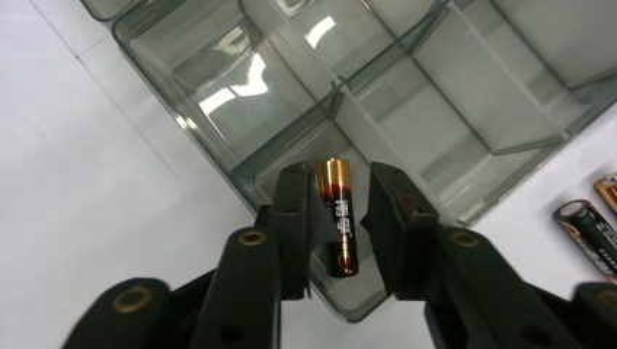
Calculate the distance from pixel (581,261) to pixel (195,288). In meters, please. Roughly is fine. About 0.23 meters, straight-line.
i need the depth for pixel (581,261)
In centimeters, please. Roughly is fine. Somewhere near 19 centimeters.
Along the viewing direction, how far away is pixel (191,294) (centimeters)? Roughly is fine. Roughly 7 centimeters from the viewpoint.
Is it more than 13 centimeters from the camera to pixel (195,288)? No
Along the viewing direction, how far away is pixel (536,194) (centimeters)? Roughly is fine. 20 centimeters from the camera.
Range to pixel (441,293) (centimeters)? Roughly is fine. It's roughly 7 centimeters from the lens.
